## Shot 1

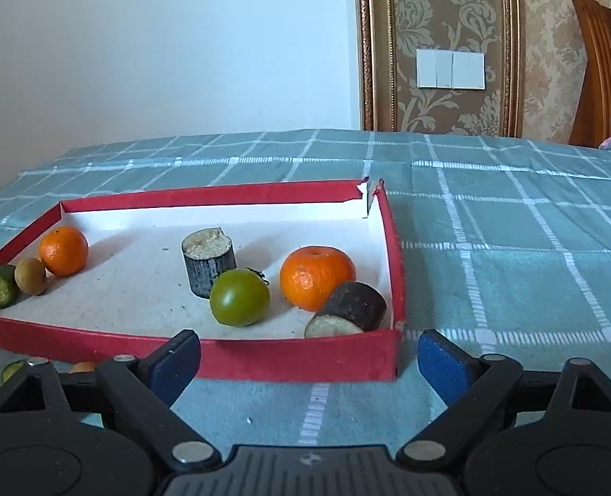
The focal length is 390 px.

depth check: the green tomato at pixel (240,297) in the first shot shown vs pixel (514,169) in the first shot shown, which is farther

Pixel (514,169) in the first shot shown.

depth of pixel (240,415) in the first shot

17.4cm.

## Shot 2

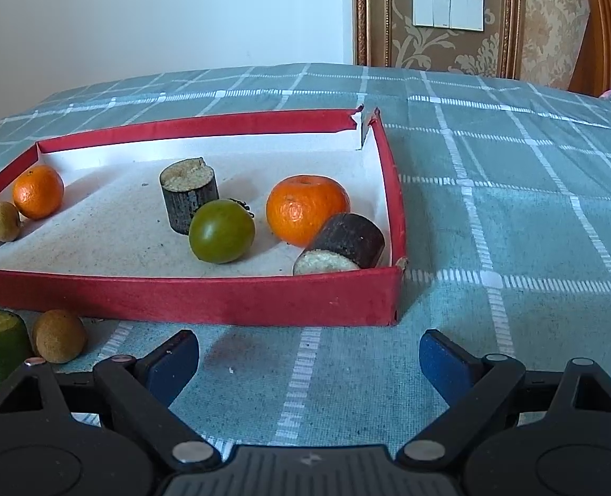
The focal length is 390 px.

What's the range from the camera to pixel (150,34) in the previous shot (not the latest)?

77.9cm.

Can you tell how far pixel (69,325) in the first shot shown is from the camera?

23.2cm.

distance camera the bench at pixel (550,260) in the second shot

20.0cm.

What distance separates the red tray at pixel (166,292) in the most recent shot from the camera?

15.9cm.

